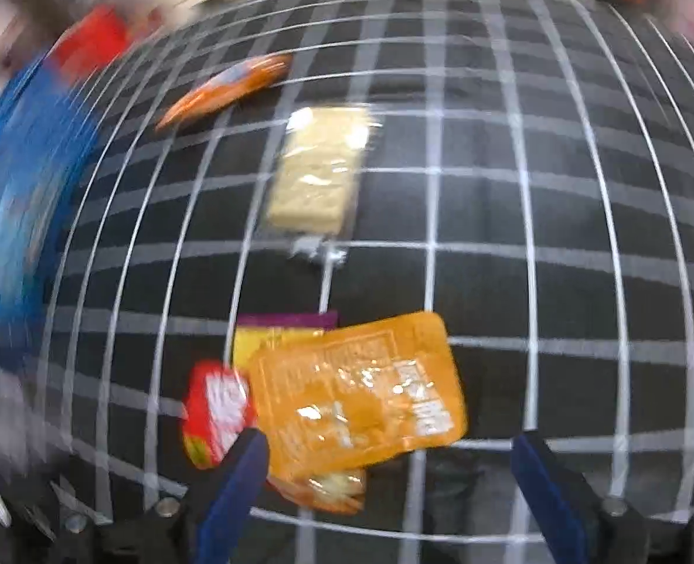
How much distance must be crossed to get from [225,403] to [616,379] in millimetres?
186

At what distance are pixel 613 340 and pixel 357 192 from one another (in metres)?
0.154

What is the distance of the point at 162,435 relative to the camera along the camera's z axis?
17.1cm

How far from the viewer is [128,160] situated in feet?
0.846

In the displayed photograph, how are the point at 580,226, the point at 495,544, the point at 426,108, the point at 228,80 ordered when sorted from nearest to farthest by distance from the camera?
the point at 495,544, the point at 580,226, the point at 426,108, the point at 228,80

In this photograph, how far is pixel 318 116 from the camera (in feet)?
0.656

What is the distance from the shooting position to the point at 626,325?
13.9 centimetres

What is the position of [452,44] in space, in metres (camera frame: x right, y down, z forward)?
(0.073, -0.188, 0.225)

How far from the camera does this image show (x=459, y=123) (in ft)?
0.645

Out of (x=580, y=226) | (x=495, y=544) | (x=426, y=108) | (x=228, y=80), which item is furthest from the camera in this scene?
(x=228, y=80)

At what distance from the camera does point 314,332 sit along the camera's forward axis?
166 mm

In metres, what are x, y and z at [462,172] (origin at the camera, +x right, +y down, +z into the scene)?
(0.061, -0.062, 0.184)

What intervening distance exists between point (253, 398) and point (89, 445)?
151mm

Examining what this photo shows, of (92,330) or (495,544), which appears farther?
(92,330)

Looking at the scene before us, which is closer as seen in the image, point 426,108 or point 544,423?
point 544,423

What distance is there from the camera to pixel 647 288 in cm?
14.2

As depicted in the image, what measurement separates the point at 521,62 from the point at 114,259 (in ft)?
1.071

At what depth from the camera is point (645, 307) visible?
139 millimetres

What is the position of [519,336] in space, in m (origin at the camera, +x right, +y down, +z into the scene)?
(0.079, 0.023, 0.150)

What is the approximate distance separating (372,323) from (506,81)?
192mm

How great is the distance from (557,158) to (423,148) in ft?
0.262

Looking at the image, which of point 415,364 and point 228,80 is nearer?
point 415,364

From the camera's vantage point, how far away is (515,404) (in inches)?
5.54
